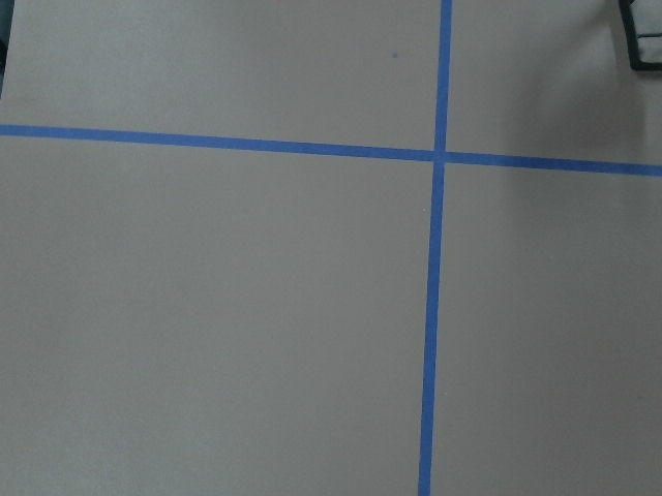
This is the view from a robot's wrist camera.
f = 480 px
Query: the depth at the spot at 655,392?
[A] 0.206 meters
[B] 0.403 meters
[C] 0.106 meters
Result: B
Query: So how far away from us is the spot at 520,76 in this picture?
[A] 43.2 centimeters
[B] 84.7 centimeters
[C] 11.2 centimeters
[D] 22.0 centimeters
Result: A
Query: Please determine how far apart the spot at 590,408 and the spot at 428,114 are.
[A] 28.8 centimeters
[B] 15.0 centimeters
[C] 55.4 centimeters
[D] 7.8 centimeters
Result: A
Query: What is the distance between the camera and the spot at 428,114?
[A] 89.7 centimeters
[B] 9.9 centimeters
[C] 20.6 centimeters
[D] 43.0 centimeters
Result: D
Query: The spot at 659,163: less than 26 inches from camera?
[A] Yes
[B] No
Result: A
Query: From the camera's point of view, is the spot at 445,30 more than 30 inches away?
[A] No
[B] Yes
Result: A
